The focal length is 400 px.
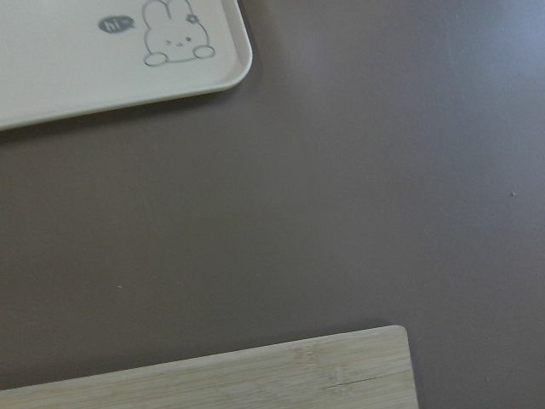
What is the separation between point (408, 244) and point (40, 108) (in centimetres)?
32.2

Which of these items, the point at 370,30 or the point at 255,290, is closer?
the point at 255,290

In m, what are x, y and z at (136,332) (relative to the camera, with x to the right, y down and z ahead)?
(-0.099, 0.093, 0.290)

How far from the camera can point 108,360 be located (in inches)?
11.10

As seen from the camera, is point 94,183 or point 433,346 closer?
point 94,183

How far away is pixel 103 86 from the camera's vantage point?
0.318 metres

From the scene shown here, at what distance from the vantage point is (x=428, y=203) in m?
0.364

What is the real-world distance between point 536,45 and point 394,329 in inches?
13.97

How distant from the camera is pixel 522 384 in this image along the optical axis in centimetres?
34.9

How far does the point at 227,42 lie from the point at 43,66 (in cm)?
15.1

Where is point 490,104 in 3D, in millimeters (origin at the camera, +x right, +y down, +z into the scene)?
(222, -104, 402)

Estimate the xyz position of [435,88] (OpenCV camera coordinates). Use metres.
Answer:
(0.161, -0.117, 0.390)

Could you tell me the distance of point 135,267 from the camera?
0.298m

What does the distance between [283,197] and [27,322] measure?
0.690 feet

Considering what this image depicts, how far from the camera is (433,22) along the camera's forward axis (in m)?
0.406

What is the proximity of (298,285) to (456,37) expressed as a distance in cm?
30.5

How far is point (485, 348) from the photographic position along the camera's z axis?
34.8cm

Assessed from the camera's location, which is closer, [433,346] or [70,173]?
[70,173]

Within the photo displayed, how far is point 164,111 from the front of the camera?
1.073ft

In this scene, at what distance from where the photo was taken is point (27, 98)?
30.3 centimetres

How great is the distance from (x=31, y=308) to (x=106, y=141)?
0.436ft

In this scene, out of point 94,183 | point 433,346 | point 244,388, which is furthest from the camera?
point 433,346

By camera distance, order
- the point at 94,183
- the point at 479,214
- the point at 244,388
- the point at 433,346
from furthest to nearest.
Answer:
1. the point at 479,214
2. the point at 433,346
3. the point at 94,183
4. the point at 244,388
